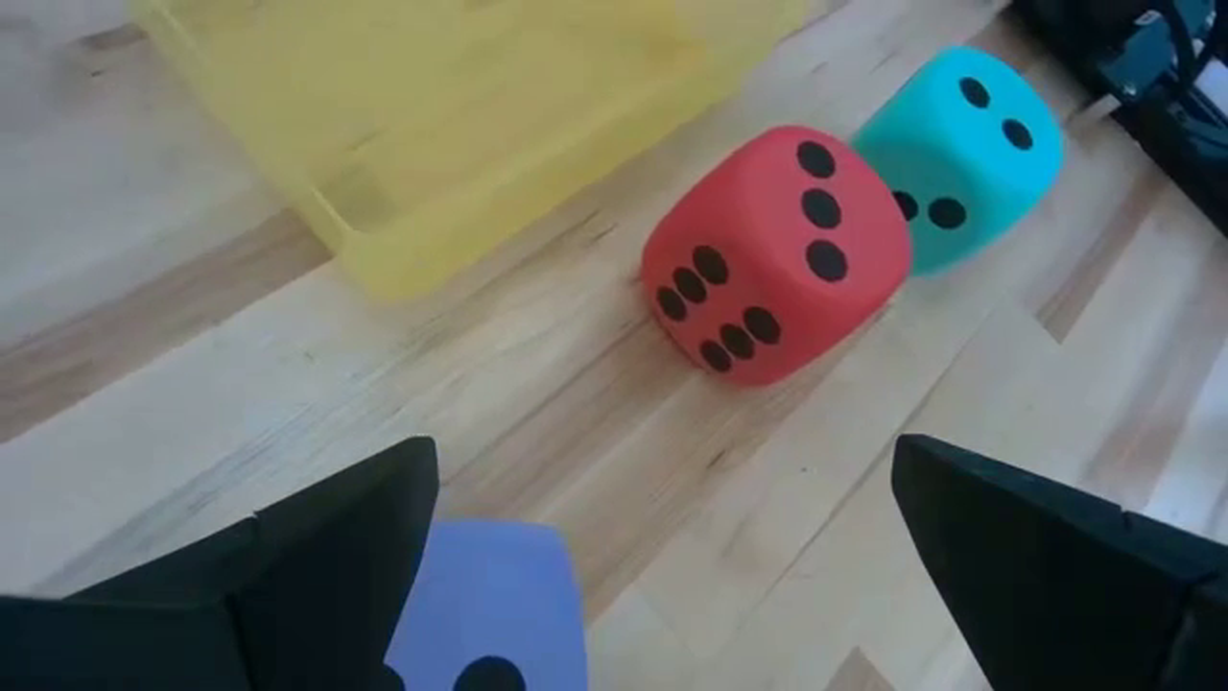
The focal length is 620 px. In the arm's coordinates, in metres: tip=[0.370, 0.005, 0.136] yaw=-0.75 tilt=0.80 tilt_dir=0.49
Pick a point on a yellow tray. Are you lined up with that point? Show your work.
Yellow tray: at (428, 114)
Spot straight below the gripper: (526, 542)
Error right in the image ≈ -0.056 m
Error up in the image ≈ 0.184 m
Image right, in the arm's axes = (cos(yaw), sin(yaw)) = (cos(-0.75), sin(-0.75)) = (0.732, -0.682)
Image up, in the arm's axes = (-sin(yaw), cos(yaw)) = (0.682, 0.732)
Move = error right × image right + error up × image up = -0.056 × (0.732, -0.682) + 0.184 × (0.682, 0.732) = (0.084, 0.173) m
New position = tip + move = (0.370, 0.005) + (0.084, 0.173) = (0.454, 0.178) m
Length of the move = √(0.084² + 0.173²) = 0.192 m
Lined up (within 0.02 m)? 0.192 ≥ 0.02, so no
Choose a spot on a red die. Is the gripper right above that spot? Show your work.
Red die: at (778, 252)
Spot straight below the gripper: (526, 542)
Error right in the image ≈ 0.067 m
Error up in the image ≈ 0.090 m
Image right, in the arm's axes = (cos(yaw), sin(yaw)) = (cos(-0.75), sin(-0.75)) = (0.732, -0.682)
Image up, in the arm's axes = (-sin(yaw), cos(yaw)) = (0.682, 0.732)
Move = error right × image right + error up × image up = 0.067 × (0.732, -0.682) + 0.090 × (0.682, 0.732) = (0.110, 0.020) m
New position = tip + move = (0.370, 0.005) + (0.110, 0.020) = (0.480, 0.025) m
Length of the move = √(0.110² + 0.020²) = 0.112 m
Lined up (within 0.02 m)? 0.112 ≥ 0.02, so no
